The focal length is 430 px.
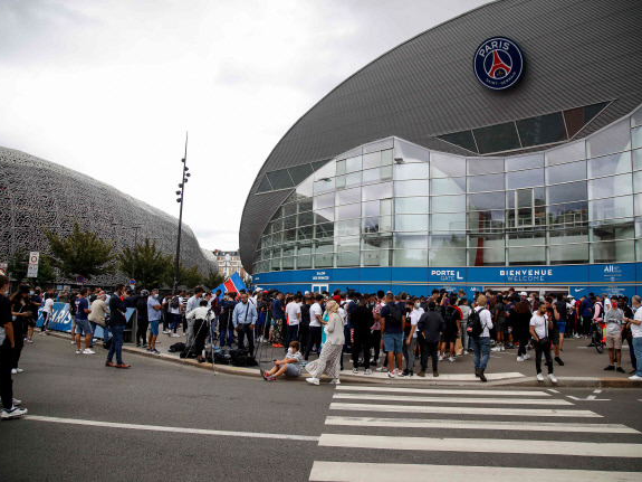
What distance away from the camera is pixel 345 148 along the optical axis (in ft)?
109

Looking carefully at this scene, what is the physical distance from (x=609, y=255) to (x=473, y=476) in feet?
74.0

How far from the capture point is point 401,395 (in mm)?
8776

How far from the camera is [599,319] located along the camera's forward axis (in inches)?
570

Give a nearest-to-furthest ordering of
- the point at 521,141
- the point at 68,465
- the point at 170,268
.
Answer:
the point at 68,465 → the point at 521,141 → the point at 170,268

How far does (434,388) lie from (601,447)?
460 centimetres

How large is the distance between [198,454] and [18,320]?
21.9 ft

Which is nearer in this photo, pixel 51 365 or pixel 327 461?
pixel 327 461

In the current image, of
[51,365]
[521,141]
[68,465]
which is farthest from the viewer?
[521,141]

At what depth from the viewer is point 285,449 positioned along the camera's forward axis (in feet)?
16.6

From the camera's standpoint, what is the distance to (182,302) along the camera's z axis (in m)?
22.2

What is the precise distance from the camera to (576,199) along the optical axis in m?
23.7

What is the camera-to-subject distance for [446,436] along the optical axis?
573cm

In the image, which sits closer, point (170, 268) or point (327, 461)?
point (327, 461)

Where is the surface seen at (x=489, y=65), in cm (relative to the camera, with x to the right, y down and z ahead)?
(1085, -1127, 2748)

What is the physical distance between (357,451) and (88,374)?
743 cm

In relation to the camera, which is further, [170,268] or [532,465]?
[170,268]

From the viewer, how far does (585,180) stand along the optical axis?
23552 millimetres

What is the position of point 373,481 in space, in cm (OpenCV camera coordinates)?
(51, 233, 416)

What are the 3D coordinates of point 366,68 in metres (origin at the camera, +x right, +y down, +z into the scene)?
(3.65, -13.62, 33.98)

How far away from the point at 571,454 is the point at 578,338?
53.7 ft

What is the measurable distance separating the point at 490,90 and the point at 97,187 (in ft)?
223

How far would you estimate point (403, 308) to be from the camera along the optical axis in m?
10.7
